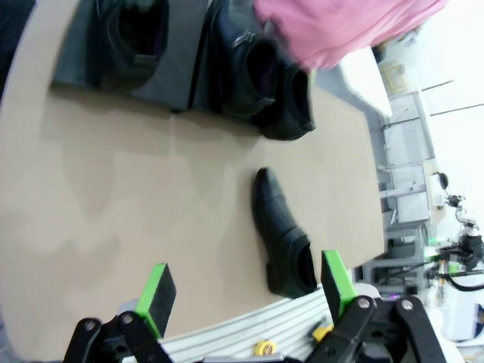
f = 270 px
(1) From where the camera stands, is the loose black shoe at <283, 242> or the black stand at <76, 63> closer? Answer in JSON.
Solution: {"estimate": "black stand"}
